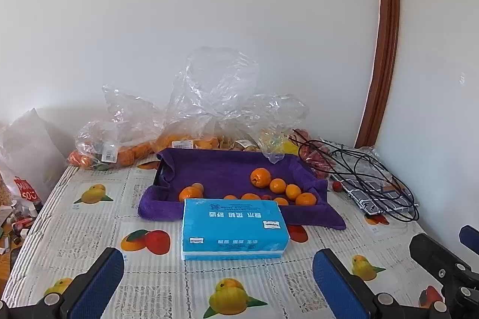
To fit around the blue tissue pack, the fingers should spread 9.2 cm.
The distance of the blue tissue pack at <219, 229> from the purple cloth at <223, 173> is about 23.4 cm.
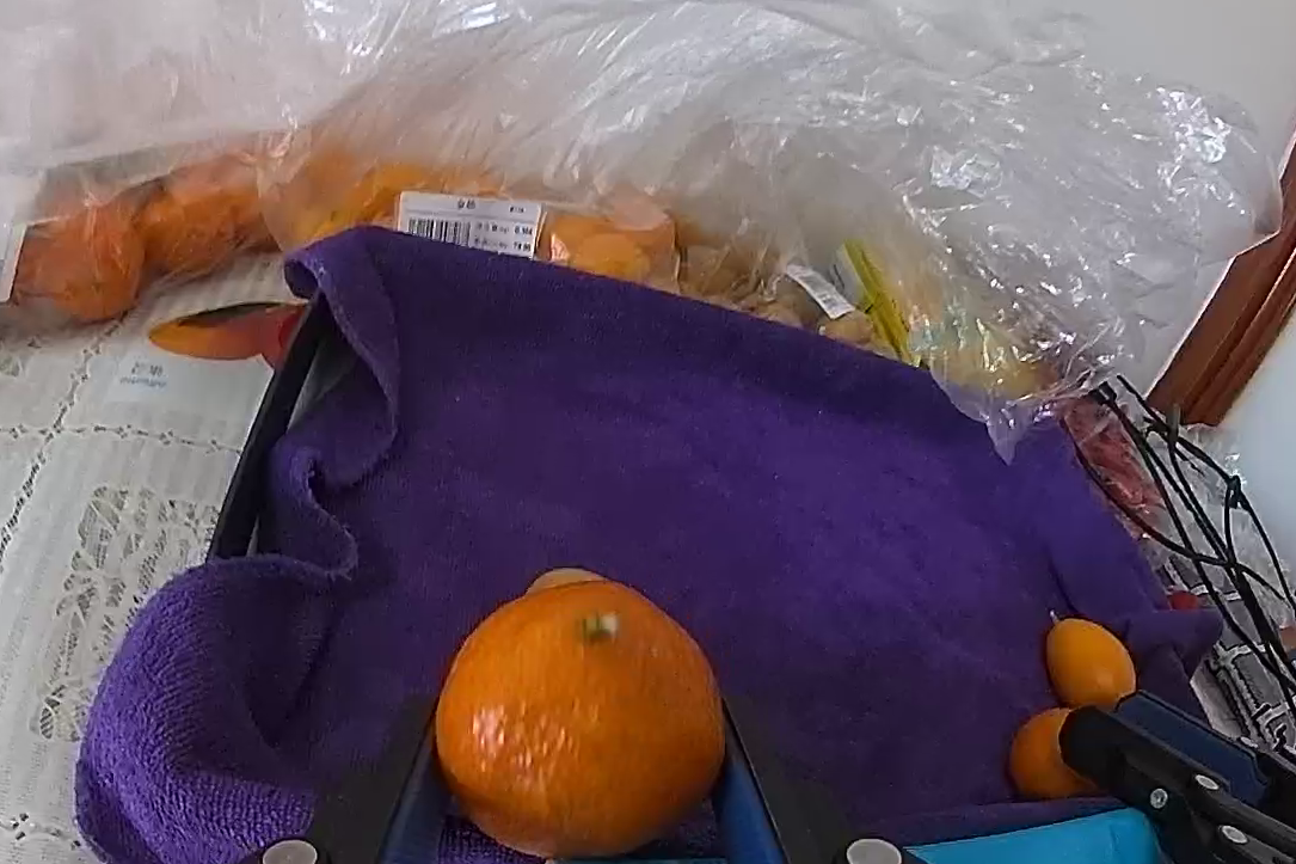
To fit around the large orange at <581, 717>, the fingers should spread 3.8 cm.
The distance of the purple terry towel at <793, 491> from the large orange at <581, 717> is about 19.3 cm.
